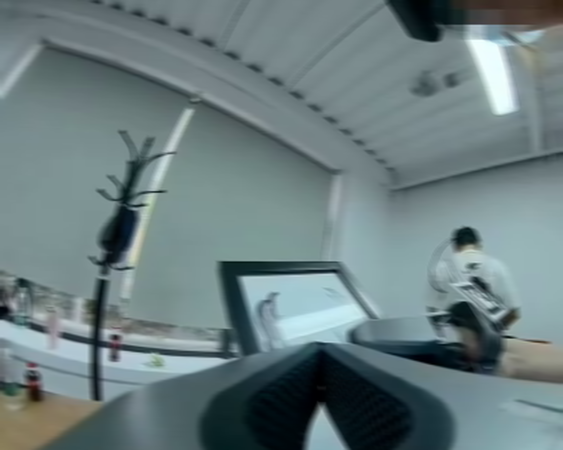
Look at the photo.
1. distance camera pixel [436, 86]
About 1.06 m.
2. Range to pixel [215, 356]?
About 1.59 m.
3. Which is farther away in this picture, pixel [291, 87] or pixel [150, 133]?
Pixel [291, 87].
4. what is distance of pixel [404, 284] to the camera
About 2.22 m.
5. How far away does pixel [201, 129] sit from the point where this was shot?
About 1.77 m.
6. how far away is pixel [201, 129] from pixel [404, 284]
About 2.76 m.
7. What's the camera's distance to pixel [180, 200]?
About 1.62 m.
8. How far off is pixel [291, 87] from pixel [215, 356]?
About 2.59 m.
